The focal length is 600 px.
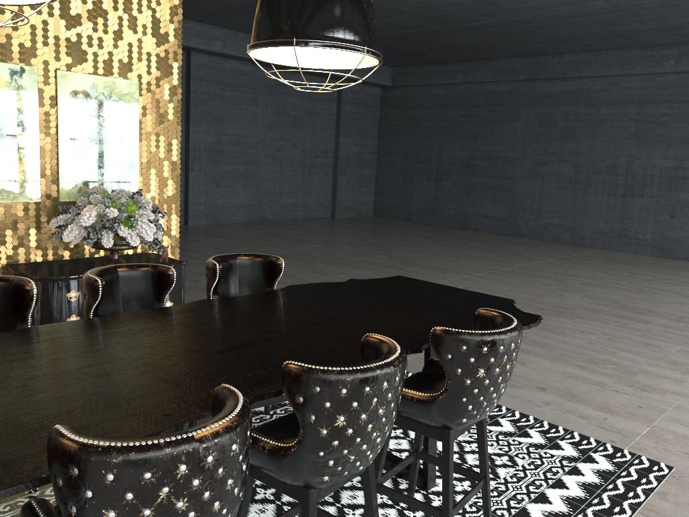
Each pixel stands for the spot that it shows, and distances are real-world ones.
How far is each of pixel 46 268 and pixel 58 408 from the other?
129 inches

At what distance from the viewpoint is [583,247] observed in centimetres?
1369

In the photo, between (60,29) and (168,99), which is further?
(168,99)

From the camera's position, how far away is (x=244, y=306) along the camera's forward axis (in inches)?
125

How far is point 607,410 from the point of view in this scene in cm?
440

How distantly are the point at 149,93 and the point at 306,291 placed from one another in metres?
3.00

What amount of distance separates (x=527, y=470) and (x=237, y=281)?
2060 millimetres

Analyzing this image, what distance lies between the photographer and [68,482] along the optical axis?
1.30 m

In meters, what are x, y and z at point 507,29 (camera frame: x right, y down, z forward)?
(3.14, -4.29, 11.48)

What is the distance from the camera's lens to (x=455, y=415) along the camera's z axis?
2390mm

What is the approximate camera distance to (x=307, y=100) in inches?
624

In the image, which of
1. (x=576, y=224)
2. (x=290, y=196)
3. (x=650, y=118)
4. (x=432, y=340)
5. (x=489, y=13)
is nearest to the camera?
(x=432, y=340)

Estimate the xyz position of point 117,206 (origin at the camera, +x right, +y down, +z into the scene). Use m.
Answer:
(-1.83, -0.37, 4.80)

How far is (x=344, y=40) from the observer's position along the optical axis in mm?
2472

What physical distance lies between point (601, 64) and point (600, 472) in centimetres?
1176

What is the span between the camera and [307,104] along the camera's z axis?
52.0 feet

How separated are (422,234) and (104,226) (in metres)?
10.3

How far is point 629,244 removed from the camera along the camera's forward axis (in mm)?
13133

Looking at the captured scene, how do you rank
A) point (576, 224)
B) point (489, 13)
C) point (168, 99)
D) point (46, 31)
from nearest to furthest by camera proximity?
point (46, 31) → point (168, 99) → point (489, 13) → point (576, 224)

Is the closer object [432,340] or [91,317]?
[432,340]

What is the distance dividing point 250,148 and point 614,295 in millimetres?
9329

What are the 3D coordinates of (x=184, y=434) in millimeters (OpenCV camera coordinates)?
(-363, 412, 1352)

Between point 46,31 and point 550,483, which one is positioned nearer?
point 550,483
